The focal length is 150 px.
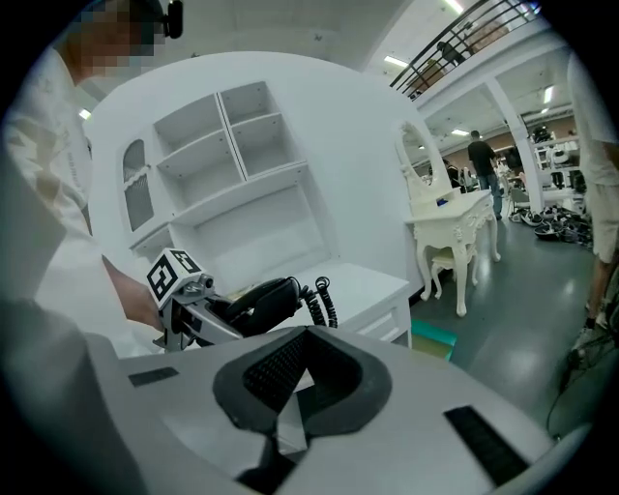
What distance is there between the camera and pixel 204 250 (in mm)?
729

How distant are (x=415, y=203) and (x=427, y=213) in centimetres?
12.5

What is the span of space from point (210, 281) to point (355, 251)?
0.859 meters

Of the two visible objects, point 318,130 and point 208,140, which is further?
point 318,130

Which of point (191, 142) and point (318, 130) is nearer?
point (191, 142)

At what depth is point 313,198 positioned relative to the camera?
0.732 metres

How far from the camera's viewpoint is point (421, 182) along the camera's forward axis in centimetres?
98.3

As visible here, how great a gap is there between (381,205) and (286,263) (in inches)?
30.31

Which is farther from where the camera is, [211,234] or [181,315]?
[211,234]

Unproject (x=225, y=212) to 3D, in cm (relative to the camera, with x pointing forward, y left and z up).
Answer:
(74.8, 47.4, 21.2)

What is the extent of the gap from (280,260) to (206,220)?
48.5cm

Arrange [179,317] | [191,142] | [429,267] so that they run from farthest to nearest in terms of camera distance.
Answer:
[429,267] → [191,142] → [179,317]

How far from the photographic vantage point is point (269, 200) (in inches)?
31.43

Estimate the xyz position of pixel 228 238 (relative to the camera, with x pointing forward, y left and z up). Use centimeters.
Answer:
(76.7, 45.9, 6.5)

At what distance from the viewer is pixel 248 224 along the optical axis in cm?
78.4

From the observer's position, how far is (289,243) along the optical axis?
0.845 meters

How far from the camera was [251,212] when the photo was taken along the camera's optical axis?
0.783 meters

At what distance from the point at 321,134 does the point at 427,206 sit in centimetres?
93.8

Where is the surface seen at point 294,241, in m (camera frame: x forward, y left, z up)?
(0.850, 0.089, 0.050)

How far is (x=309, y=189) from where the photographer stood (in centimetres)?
73.3

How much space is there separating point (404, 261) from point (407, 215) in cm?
37.4

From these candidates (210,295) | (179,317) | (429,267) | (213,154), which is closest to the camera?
(179,317)

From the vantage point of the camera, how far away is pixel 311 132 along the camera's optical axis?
812 mm
